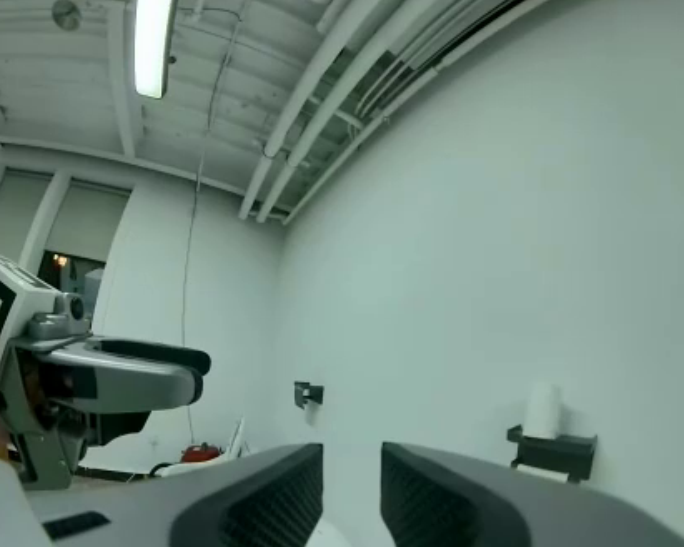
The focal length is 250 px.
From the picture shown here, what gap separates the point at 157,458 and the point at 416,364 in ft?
7.039

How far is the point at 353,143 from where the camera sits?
145.5cm

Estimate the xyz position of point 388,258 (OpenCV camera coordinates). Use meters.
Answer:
(0.187, -0.063, 1.011)

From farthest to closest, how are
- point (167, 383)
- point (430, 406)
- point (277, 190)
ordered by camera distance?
point (277, 190)
point (430, 406)
point (167, 383)

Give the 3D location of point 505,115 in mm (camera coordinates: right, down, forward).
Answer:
(520, -542, 695)

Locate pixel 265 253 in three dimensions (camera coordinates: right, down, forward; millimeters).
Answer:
(-730, -201, 2386)

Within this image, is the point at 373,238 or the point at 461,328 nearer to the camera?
the point at 461,328

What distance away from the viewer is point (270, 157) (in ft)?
5.307

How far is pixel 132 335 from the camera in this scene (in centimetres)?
159.5

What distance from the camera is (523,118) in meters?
0.630

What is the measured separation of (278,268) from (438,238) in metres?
1.841

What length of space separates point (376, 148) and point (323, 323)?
1.013 metres

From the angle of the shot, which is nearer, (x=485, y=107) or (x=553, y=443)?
(x=553, y=443)

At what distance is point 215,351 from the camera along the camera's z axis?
187.5 centimetres

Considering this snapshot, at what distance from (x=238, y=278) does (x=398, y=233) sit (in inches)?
65.15

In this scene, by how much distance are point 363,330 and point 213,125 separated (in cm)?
192.6

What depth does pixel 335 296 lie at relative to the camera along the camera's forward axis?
51.39 inches

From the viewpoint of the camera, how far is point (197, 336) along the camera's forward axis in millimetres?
1847

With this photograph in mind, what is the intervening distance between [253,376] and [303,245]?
117.3cm

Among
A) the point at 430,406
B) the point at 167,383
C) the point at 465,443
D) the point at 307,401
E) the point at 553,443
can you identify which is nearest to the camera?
the point at 167,383

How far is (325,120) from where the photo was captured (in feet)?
4.386

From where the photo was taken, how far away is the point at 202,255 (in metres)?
2.083

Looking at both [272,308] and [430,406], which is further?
[272,308]
